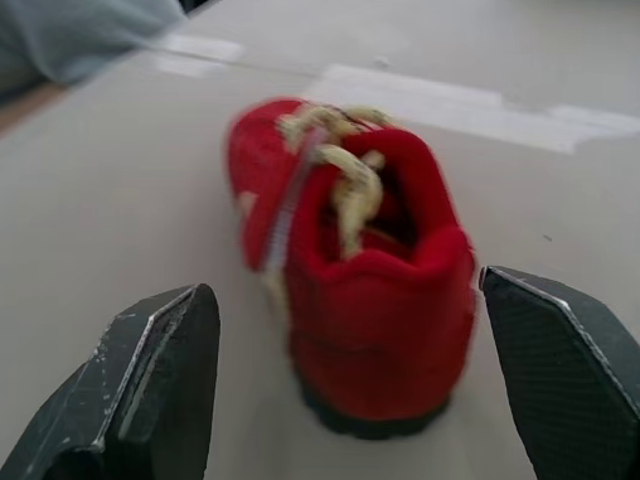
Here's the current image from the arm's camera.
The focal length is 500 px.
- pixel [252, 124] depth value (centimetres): 21.8
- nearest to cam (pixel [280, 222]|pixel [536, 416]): pixel [536, 416]
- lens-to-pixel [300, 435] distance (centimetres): 14.4
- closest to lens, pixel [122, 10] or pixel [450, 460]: pixel [450, 460]
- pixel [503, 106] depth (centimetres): 32.9
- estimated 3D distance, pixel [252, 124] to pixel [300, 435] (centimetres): 13.3
